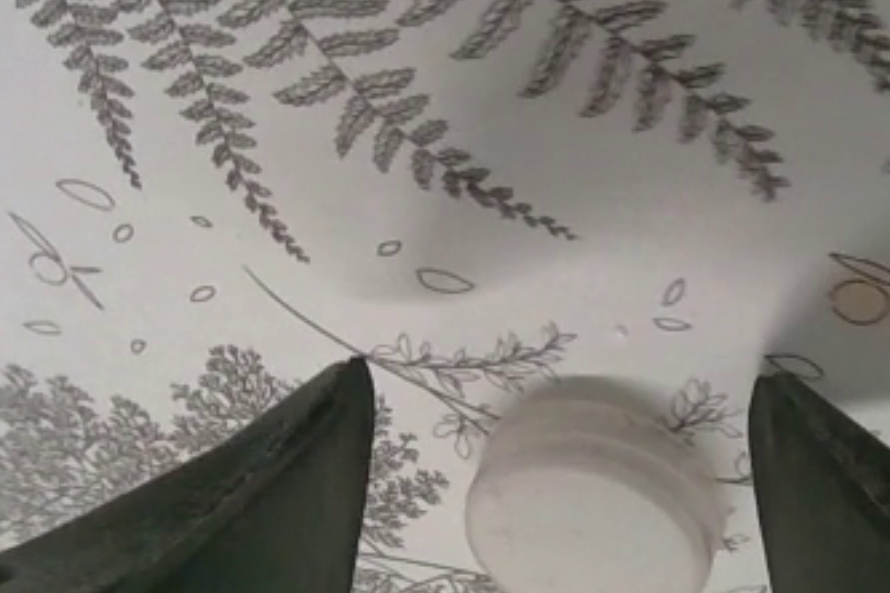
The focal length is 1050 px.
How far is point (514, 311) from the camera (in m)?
0.154
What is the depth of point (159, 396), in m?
0.188
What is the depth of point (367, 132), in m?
0.143
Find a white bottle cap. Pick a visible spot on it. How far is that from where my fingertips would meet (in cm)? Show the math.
Where the fingertips would meet: pixel (559, 390), depth ≈ 14.9 cm
White bottle cap: pixel (594, 500), depth ≈ 16.3 cm
Forward = object depth - fingertip depth = 16.3 - 14.9 = 1.4 cm
Right of the fingertips ≈ 0.5 cm
Down from the fingertips ≈ 1.9 cm
Straight-line distance = √(forward² + right² + down²) = √(1.4² + 0.5² + 1.9²) = 2.4 cm
